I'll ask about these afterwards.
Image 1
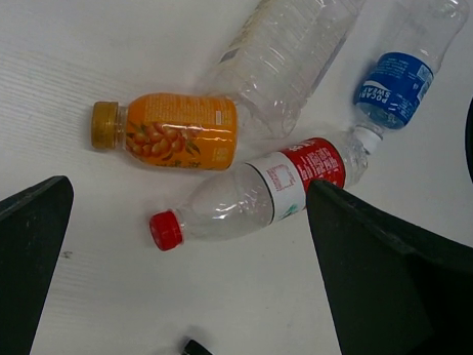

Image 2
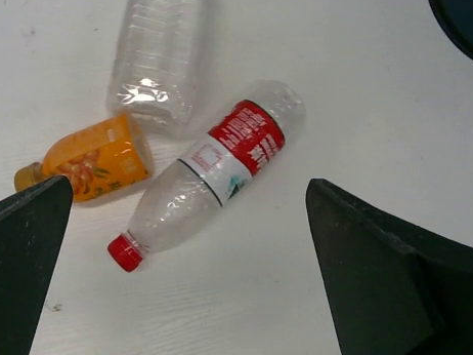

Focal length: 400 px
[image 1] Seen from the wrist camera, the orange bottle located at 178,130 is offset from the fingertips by 1.5 cm to the left.
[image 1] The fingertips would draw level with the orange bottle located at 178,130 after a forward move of 12.2 cm.
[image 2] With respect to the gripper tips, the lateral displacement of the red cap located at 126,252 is 6.2 cm to the left.
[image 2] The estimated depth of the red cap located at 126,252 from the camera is 34.5 cm.
